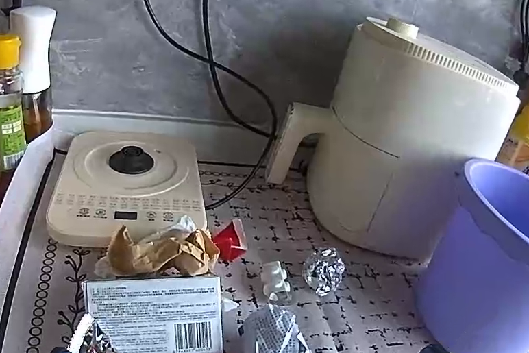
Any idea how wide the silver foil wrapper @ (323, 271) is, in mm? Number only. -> 45
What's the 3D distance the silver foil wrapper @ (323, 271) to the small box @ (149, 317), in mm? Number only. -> 185
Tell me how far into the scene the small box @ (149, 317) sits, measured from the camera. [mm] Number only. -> 311
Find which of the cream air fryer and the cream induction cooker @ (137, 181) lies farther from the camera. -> cream induction cooker
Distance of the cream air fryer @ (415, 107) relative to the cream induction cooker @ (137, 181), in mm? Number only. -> 319
